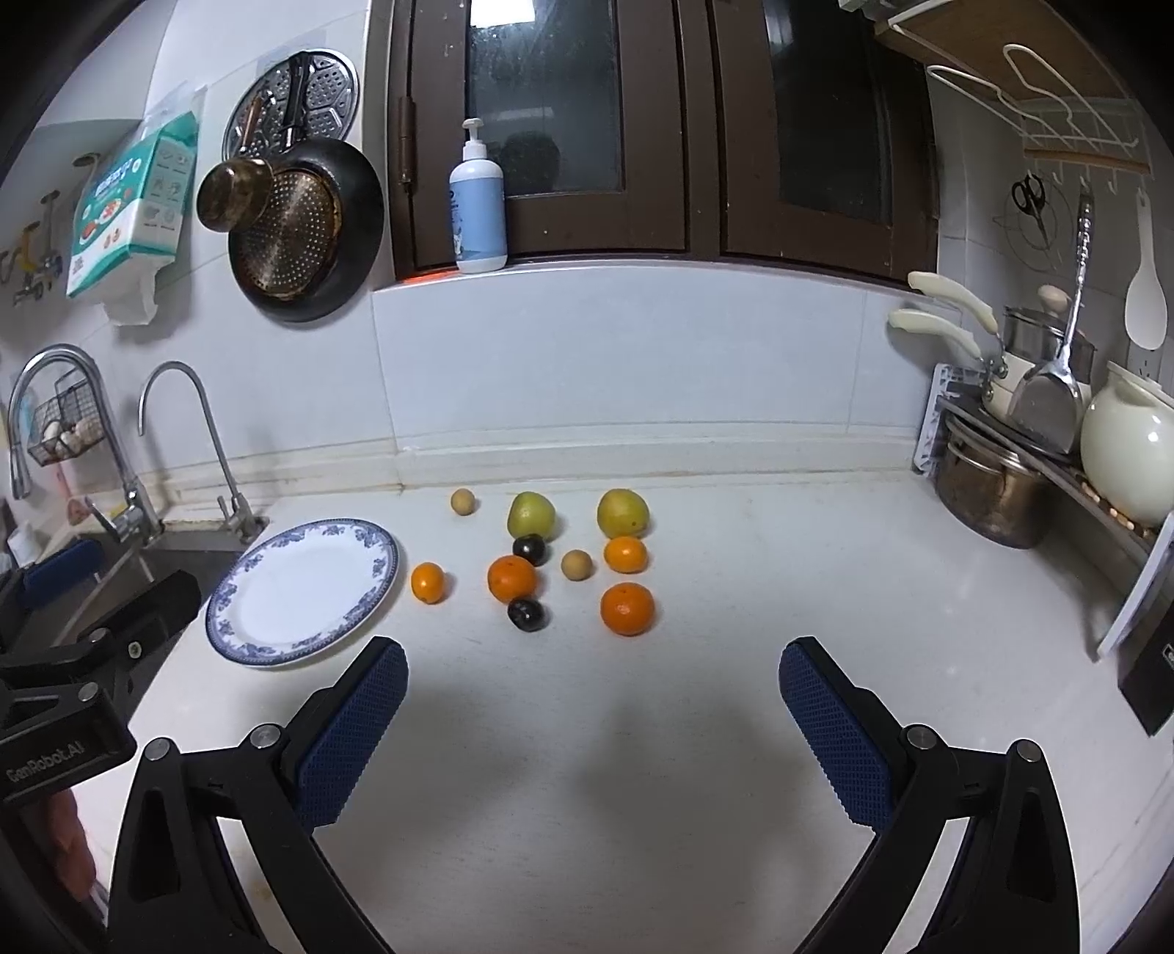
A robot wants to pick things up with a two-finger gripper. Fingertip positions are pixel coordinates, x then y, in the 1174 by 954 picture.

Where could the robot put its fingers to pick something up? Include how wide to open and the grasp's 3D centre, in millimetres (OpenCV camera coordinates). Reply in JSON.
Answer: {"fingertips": [[492, 615], [553, 587]], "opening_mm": 56, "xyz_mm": [-56, 77, 351]}

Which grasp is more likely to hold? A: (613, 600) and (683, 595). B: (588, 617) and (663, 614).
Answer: B

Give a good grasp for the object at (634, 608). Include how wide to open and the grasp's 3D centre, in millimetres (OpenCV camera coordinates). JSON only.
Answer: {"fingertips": [[587, 619], [665, 621]], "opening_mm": 58, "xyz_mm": [24, 87, 330]}

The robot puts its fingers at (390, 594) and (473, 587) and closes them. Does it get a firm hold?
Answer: Yes

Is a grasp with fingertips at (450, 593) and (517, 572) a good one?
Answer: No

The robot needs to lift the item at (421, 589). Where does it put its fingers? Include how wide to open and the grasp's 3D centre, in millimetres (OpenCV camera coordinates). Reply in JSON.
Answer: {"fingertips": [[403, 599], [458, 582]], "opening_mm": 51, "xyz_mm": [-139, 74, 363]}

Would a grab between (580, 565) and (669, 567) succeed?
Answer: No

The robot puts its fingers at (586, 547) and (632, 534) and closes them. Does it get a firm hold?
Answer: No

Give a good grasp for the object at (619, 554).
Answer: [[594, 558], [657, 565]]

